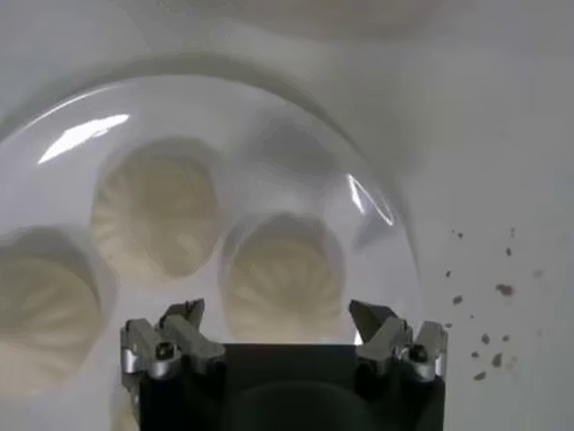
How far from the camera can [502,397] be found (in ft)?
1.024

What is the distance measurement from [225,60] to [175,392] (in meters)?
0.216

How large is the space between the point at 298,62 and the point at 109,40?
0.130 meters

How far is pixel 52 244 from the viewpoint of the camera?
23.2cm

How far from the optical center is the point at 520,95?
1.036 ft

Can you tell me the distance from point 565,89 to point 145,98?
0.323m

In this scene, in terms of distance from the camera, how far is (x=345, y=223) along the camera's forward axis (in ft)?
0.883

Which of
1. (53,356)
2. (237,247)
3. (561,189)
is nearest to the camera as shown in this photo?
(53,356)

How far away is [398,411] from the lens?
13.3 centimetres

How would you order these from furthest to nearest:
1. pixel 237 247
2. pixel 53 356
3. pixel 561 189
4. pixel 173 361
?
pixel 561 189 > pixel 237 247 > pixel 53 356 > pixel 173 361

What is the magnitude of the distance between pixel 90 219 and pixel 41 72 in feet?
0.351

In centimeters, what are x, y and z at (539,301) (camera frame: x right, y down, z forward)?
(20.0, 6.8, 31.9)

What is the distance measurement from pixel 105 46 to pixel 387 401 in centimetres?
26.2

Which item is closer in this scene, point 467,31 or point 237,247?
point 237,247

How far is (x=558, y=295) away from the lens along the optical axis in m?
0.323

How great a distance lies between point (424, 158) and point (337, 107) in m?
0.077

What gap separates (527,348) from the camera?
1.040 ft

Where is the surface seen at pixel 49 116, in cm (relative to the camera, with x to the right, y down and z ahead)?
(-13.9, -5.8, 21.7)

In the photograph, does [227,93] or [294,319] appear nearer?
[227,93]

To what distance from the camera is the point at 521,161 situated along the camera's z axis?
1.036 feet

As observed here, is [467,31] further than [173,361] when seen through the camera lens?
Yes

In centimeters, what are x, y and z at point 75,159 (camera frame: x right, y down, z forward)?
(-13.0, -3.4, 22.8)

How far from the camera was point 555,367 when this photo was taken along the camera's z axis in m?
0.323
